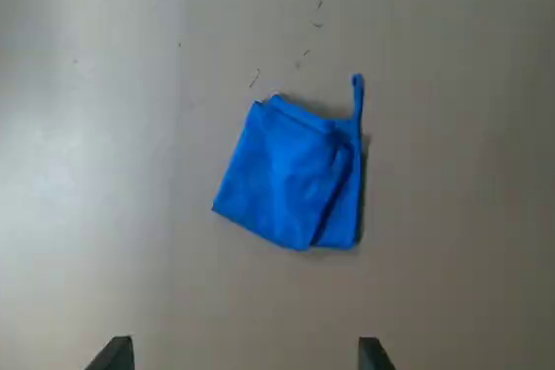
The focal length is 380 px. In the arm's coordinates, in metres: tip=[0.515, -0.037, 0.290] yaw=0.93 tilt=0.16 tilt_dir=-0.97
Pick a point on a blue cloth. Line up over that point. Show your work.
Blue cloth: at (293, 175)
Where the gripper would land: (275, 191)
Gap right in the picture ≈ 0.020 m
Gap up in the picture ≈ 0.020 m
Picture right, in the arm's axes = (cos(yaw), sin(yaw)) = (cos(0.93), sin(0.93)) = (0.598, 0.802)
Picture up, in the arm's axes = (-sin(yaw), cos(yaw)) = (-0.802, 0.598)
Move = gap right × picture right + gap up × picture up = 0.020 × (0.598, 0.802) + 0.020 × (-0.802, 0.598) = (-0.004, 0.028) m
Goal = tip + move = (0.515, -0.037) + (-0.004, 0.028) = (0.511, -0.009) m
Length of the move = √((-0.004)² + 0.028²) = 0.028 m
Already lined up (within 0.02 m)? 0.028 ≥ 0.02, so no
